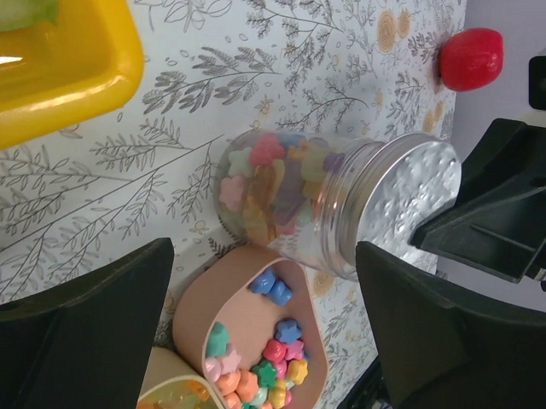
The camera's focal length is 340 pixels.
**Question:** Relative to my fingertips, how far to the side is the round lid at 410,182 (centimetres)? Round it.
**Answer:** 8 centimetres to the right

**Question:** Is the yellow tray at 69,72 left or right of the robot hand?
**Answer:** left

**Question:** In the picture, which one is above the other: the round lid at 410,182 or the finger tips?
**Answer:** the round lid at 410,182

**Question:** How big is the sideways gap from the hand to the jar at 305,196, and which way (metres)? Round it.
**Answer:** 0.02 metres to the right

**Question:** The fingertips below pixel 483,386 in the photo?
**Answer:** no

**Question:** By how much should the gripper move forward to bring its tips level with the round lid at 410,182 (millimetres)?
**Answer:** approximately 44 millimetres

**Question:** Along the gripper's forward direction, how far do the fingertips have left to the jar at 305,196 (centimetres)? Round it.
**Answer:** approximately 4 centimetres

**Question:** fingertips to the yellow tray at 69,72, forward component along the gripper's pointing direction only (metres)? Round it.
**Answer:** approximately 0.03 metres

